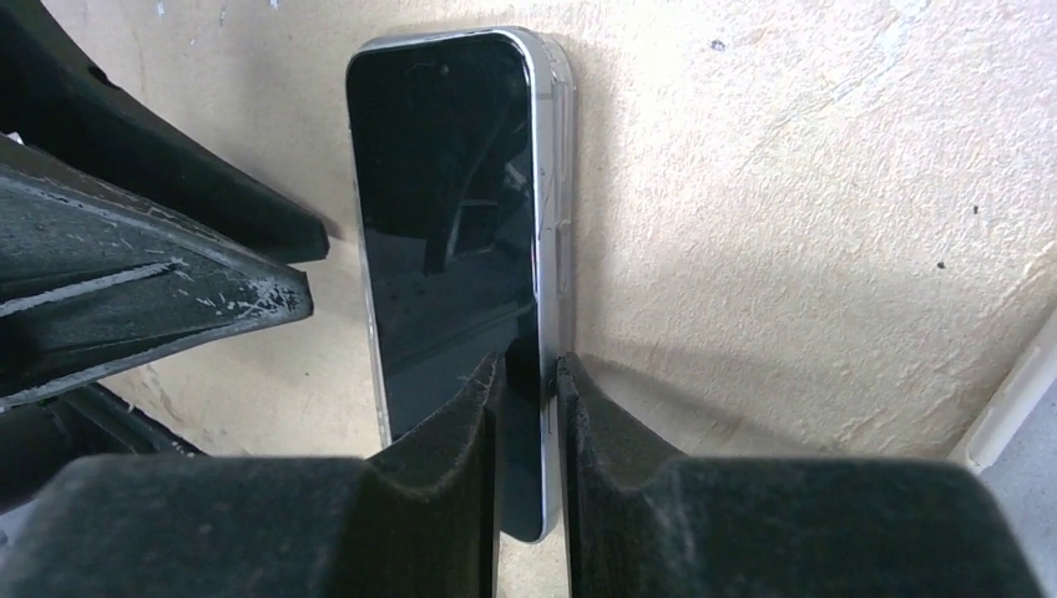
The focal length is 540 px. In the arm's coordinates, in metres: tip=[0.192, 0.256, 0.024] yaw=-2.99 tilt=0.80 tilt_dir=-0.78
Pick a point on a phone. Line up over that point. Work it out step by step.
Phone: pixel (460, 94)
Where the gripper would land: (532, 363)
Gap right in the image ≈ -0.018 m
Gap up in the image ≈ 0.070 m
Image right, in the arm's axes = (cos(yaw), sin(yaw)) = (cos(-2.99), sin(-2.99)) = (-0.989, -0.151)
Image up, in the arm's axes = (-sin(yaw), cos(yaw)) = (0.151, -0.989)
Move = gap right * image right + gap up * image up = -0.018 * (-0.989, -0.151) + 0.070 * (0.151, -0.989) = (0.028, -0.067) m
New position = tip + move = (0.192, 0.256) + (0.028, -0.067) = (0.220, 0.189) m
Distance to move = sqrt(0.028^2 + (-0.067)^2) = 0.073 m
Already lined up (within 0.02 m)? 0.073 >= 0.02, so no
